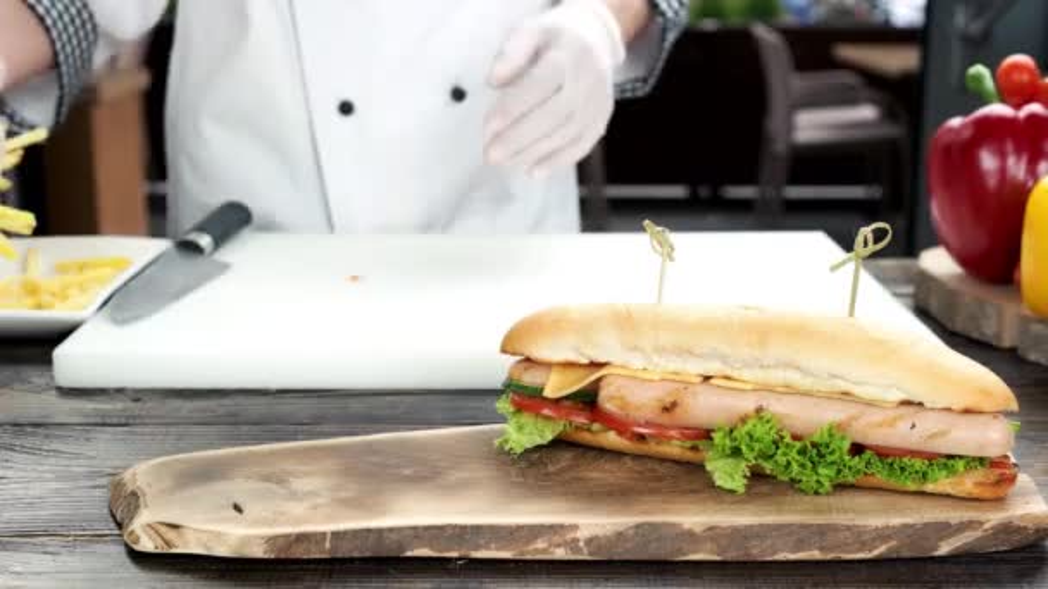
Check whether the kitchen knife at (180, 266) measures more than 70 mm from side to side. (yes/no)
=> no
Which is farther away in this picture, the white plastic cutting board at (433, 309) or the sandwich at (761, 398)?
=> The white plastic cutting board is the farther one.
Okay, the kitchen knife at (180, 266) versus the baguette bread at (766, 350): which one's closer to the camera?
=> The baguette bread is closer to the camera.
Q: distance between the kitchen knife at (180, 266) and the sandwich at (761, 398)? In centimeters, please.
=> My estimate is 54.6 cm.
